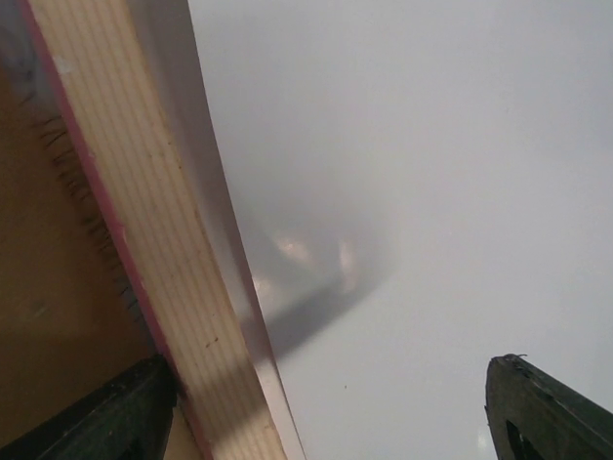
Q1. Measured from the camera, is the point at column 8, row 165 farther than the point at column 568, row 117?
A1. No.

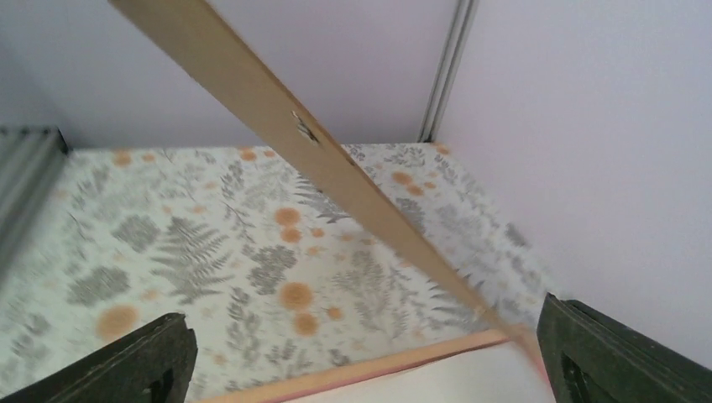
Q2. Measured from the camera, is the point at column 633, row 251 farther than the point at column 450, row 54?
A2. No.

